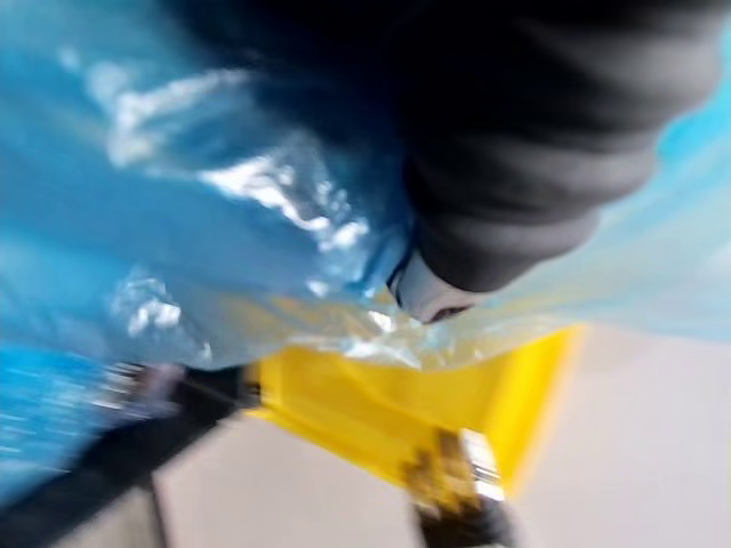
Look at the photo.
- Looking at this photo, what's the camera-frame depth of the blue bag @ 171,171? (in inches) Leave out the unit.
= 3
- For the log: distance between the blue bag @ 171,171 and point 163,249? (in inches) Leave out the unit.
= 1
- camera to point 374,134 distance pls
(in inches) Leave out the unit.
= 3
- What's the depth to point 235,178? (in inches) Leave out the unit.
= 3
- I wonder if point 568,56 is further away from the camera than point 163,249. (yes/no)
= no
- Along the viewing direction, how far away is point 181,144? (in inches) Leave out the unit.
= 3
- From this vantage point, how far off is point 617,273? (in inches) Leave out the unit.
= 3
